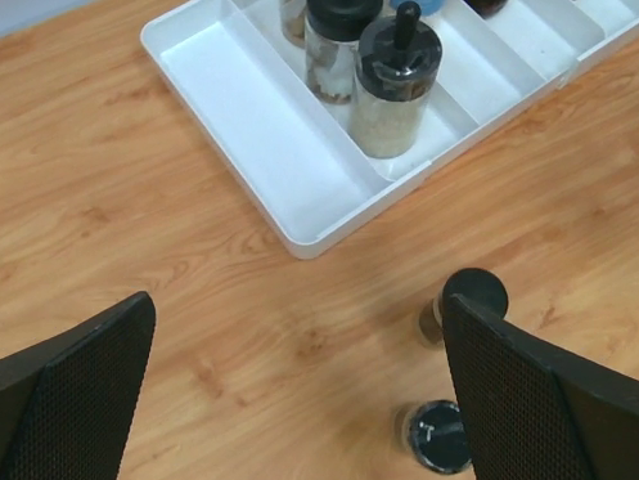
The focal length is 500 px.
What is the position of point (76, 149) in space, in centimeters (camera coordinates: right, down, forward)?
(-23.1, -8.6, 46.7)

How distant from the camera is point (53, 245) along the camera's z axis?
1.428 ft

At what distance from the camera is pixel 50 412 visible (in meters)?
0.087

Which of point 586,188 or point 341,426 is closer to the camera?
point 341,426

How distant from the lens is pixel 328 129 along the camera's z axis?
17.95 inches

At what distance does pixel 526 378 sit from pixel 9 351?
43.2 cm

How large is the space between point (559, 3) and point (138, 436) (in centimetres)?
54.8

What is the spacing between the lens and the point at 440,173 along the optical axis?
464 mm

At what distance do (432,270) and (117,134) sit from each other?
0.320 m

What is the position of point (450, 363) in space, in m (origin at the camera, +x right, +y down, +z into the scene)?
(0.037, 0.035, 0.144)

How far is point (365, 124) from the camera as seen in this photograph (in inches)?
16.56

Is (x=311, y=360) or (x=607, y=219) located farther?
(x=607, y=219)

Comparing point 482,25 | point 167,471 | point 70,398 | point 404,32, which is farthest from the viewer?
point 482,25

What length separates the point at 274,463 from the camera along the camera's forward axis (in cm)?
37.9

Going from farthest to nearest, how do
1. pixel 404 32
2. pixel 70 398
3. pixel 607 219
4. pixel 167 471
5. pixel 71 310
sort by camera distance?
pixel 607 219 > pixel 71 310 > pixel 167 471 > pixel 404 32 > pixel 70 398

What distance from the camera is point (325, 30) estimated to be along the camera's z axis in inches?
15.51

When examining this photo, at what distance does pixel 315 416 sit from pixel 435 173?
9.34 inches

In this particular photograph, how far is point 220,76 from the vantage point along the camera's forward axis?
0.493 metres

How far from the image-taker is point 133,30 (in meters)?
0.515

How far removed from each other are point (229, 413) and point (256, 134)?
0.817ft

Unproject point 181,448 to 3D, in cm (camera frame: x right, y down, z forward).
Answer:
(-10.6, 16.1, 38.1)

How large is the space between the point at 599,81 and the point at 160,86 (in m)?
0.434
